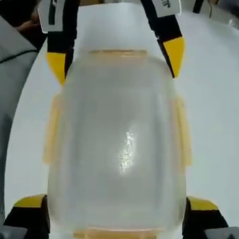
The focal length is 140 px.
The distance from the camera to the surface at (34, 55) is 264 millimetres.
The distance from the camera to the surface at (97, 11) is 348 millimetres.
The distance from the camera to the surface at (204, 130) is 188 millimetres.
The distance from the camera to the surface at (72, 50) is 132 millimetres.
